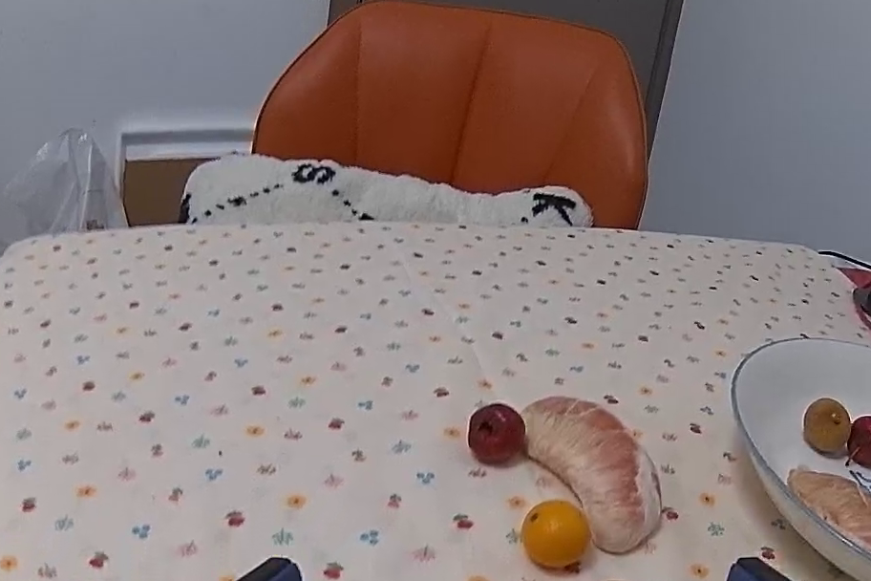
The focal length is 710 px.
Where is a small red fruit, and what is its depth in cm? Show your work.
Position in the image: (495, 434)
Endpoints: (496, 403), (496, 464)
Apparent span = 464 - 403 = 61 px
Real span: about 2.6 cm
Depth = focal length * real span / apparent span = 710 * 2.6 / 61 = 30.3 cm
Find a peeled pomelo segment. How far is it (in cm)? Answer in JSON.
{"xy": [845, 499], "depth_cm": 27.6}
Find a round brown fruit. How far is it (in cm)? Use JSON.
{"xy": [823, 425], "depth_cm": 33.5}
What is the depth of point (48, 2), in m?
1.182
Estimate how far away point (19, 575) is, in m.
0.205
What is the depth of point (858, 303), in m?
0.552
